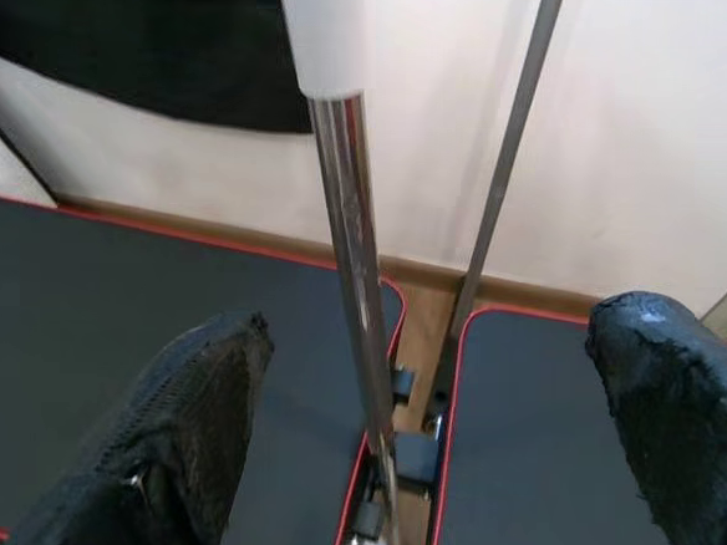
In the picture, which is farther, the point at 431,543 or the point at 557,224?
the point at 557,224

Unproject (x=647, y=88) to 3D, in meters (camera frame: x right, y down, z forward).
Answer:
(0.354, -0.228, 0.610)

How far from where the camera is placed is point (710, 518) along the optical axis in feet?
0.221

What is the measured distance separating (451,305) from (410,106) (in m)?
0.428

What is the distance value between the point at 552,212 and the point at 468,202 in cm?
13.3

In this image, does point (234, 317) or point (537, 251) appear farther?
point (537, 251)

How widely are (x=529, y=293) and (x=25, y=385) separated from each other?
79.8cm

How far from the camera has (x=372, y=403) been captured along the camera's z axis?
0.254 meters

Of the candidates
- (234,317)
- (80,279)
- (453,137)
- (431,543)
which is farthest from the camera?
(453,137)

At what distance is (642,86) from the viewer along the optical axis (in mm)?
608

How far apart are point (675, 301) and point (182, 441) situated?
0.274 ft

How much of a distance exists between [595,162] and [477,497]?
1.754 feet

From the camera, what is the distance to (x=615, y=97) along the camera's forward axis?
627 mm

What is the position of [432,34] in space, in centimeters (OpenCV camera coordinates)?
(8.6, -29.8, 61.9)

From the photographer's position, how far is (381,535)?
0.350m

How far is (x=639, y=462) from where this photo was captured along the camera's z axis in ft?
0.277

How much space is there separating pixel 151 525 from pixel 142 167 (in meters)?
0.947

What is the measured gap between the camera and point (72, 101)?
0.829m

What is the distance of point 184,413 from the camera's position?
68mm

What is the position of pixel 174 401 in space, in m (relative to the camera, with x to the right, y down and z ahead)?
(-0.025, 0.017, 0.069)

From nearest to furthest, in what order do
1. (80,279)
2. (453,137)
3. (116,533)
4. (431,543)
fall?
(116,533) < (431,543) < (80,279) < (453,137)

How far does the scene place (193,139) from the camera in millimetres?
828

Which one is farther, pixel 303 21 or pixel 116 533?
pixel 303 21
